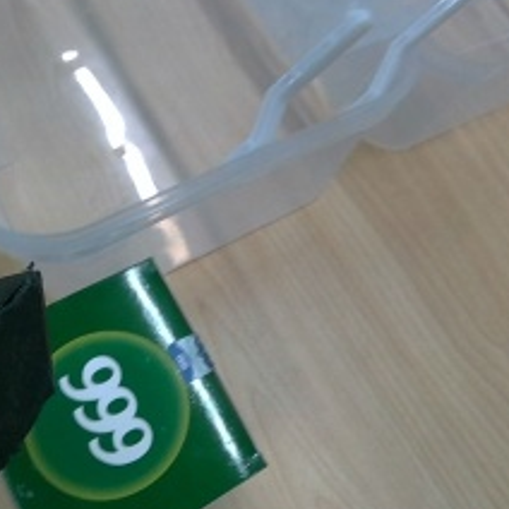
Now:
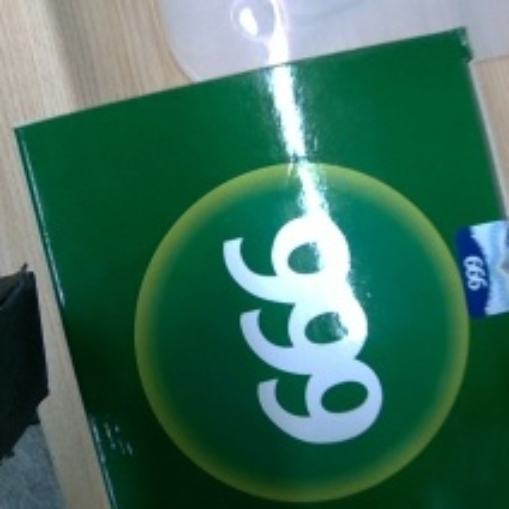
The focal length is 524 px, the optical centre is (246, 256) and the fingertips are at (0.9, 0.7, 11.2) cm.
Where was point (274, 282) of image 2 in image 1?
[86, 391]
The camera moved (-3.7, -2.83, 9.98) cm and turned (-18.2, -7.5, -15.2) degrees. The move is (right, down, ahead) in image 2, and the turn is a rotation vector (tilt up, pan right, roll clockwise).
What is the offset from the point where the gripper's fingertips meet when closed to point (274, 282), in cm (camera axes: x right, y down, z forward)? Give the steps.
Same point in image 1: (86, 391)
Lens distortion: small
With the camera's turn undone = (86, 391) rotated by (18.2, 7.5, 15.2) degrees = (154, 186)
Disparity in x = 154 - 274 = -120 px
Pixels from centre = 154 - 246 = -92 px
Depth = (focal length * move right - pixels from centre * move ahead) / disparity = (524 * (-3.7) - (-92) * 9.98) / (-120) = (-1938.8 - (-918.16)) / (-120) = -1020.64 / (-120) = 8.5 cm
Right of the camera = (x - centre x) * depth / focal length = (274 - 246) * 8.5 / 524 = 0.5 cm
Down from the camera = (y - centre y) * depth / focal length = (282 - 256) * 8.5 / 524 = 0.4 cm
From the fingertips = (right, down, depth) - fingertips = (0.5, 0.4, 8.5) - (0.9, 0.7, 11.2) = (-0.4, -0.3, -2.7) cm
Between the fingers? maybe
